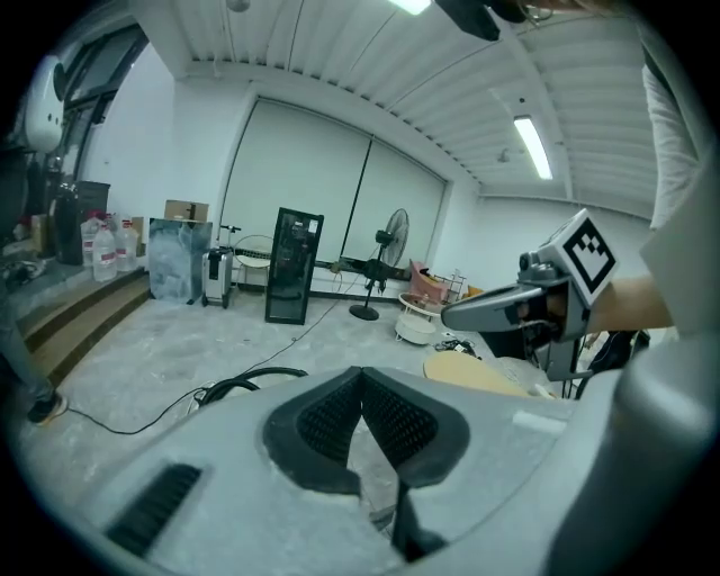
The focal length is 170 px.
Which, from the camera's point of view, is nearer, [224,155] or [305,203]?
[224,155]

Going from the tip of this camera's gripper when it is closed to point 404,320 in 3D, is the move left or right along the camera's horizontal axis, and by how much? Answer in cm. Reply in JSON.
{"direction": "right", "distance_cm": 50.4}

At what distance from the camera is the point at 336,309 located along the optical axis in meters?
2.240

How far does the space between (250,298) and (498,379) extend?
2.404 meters

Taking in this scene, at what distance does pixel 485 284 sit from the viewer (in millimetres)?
3161

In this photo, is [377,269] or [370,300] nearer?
[377,269]

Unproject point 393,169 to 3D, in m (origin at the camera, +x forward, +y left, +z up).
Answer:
(2.546, -0.541, 1.953)

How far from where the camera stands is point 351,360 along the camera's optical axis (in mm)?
1341

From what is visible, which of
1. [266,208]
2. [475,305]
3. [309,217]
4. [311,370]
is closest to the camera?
[475,305]

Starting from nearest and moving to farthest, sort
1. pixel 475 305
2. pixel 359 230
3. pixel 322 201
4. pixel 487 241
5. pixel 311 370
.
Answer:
pixel 475 305
pixel 311 370
pixel 322 201
pixel 359 230
pixel 487 241

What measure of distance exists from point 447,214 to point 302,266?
3.051 m

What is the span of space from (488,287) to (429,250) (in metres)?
1.512

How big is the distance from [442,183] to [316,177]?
2592mm

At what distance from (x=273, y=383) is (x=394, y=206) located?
295.4 centimetres

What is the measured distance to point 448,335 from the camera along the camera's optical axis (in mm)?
2250

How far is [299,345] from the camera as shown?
4.391 feet

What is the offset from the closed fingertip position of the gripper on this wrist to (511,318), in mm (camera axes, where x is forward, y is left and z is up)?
(8, -122, 23)

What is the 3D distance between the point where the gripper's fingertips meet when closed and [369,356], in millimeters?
1476

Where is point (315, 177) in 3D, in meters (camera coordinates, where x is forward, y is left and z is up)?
(2.130, 0.646, 1.512)

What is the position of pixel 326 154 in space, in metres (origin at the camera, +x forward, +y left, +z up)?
(2.073, 0.495, 1.861)

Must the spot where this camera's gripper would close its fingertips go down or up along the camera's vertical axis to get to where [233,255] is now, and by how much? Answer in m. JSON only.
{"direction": "up", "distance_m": 0.395}

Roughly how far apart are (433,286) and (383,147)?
2.422 meters

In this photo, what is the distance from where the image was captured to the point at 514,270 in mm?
2658

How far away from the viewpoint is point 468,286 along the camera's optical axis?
3154 millimetres

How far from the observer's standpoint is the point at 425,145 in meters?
2.353

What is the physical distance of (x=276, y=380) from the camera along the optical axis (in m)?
0.926

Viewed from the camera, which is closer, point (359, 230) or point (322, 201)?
point (322, 201)
